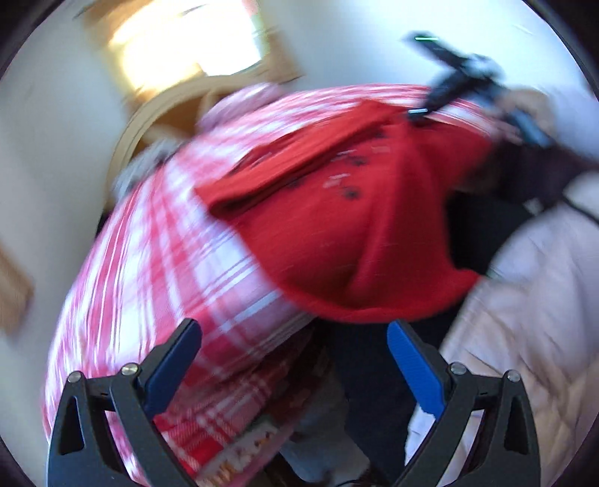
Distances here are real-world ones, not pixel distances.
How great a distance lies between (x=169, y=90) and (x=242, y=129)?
1249mm

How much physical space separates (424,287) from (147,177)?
1.527 meters

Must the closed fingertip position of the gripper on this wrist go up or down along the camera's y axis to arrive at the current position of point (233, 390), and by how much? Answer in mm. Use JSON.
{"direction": "down", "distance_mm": 116}

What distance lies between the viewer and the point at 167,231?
0.368 meters

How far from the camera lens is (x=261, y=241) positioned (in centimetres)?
22.3

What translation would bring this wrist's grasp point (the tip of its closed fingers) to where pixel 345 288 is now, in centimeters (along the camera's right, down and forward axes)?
(4.7, -0.6, 6.5)

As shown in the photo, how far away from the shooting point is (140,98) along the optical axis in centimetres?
124.5

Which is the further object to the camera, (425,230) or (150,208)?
(150,208)

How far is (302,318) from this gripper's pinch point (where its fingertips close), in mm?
89

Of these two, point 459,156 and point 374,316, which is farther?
point 459,156

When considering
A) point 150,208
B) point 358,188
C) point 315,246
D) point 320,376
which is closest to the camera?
point 315,246

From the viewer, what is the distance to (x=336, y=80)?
6.199 feet

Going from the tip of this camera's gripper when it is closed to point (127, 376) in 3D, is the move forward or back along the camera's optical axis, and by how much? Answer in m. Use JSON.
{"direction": "back", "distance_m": 0.074}

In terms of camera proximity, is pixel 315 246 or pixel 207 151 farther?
pixel 207 151

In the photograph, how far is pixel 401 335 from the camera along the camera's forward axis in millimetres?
92

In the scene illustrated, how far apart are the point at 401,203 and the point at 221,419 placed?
0.291 m

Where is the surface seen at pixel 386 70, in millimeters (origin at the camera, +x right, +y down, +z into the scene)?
(798, -1562, 1334)

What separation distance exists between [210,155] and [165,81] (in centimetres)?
150.5

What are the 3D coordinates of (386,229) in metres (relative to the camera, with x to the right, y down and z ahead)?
(0.087, -0.024, 0.199)

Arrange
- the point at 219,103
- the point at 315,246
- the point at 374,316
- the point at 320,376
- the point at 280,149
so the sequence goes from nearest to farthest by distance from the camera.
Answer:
the point at 374,316 < the point at 315,246 < the point at 320,376 < the point at 280,149 < the point at 219,103

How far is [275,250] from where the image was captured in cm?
20.8

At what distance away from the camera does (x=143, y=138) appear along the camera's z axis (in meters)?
1.429

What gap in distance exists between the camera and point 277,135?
1.774 feet

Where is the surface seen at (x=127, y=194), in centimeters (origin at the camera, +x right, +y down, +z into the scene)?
(-103.9, -38.4, 113.5)

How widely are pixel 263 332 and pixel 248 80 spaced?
2.153m

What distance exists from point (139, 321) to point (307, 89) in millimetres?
2386

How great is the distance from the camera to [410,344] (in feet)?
0.271
